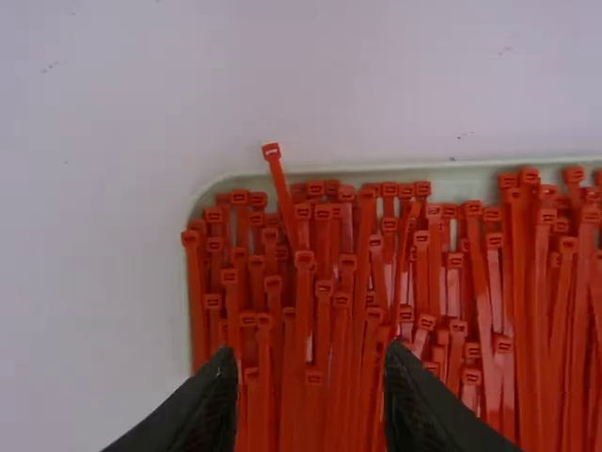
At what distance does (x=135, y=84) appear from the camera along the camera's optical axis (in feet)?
0.707

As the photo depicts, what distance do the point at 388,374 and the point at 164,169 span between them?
0.571 feet

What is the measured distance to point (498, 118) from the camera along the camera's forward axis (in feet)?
0.692

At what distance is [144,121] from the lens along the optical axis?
21.4 centimetres

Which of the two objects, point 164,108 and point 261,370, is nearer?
point 261,370

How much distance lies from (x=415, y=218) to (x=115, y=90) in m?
0.190

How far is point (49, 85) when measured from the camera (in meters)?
0.216

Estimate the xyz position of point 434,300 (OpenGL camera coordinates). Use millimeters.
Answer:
(68, -39, -199)

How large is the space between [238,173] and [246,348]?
94 mm

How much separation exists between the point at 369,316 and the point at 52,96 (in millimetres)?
224

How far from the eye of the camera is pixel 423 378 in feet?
0.240

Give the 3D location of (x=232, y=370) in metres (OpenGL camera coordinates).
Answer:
(-0.019, -0.035, -0.091)

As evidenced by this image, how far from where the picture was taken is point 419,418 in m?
0.066

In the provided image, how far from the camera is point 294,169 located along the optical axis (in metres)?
0.201

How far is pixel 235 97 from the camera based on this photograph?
0.214 metres

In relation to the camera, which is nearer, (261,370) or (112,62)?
(261,370)

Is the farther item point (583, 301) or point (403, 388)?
point (583, 301)
